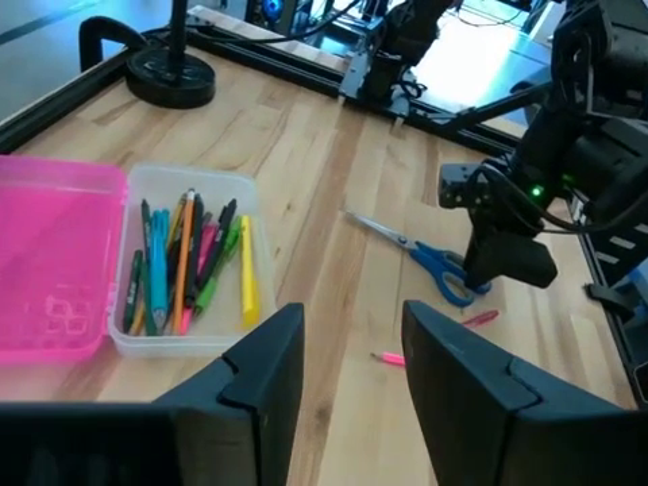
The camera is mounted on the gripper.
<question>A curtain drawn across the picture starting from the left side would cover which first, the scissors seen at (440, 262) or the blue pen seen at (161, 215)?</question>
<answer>the blue pen</answer>
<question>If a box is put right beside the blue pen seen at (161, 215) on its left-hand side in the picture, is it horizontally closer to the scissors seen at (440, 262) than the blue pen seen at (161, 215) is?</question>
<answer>no</answer>
